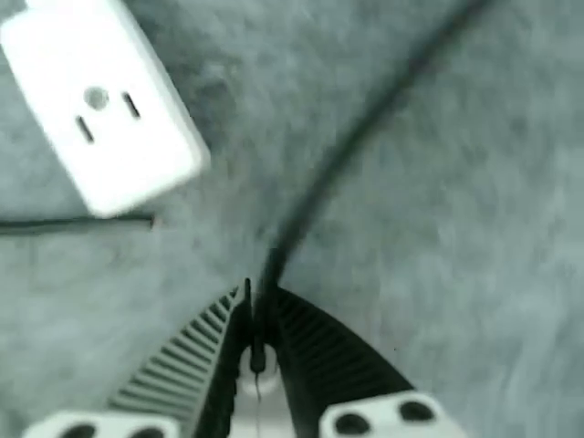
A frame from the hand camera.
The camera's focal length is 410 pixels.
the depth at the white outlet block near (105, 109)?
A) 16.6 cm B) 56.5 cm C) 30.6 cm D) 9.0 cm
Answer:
D) 9.0 cm
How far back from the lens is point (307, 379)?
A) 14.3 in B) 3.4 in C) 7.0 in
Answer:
B) 3.4 in
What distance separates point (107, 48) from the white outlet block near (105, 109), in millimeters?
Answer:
12 mm.
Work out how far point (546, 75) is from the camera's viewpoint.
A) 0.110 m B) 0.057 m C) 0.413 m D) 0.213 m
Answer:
A) 0.110 m
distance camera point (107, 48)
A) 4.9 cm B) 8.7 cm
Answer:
B) 8.7 cm
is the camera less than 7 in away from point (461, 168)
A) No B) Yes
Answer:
B) Yes
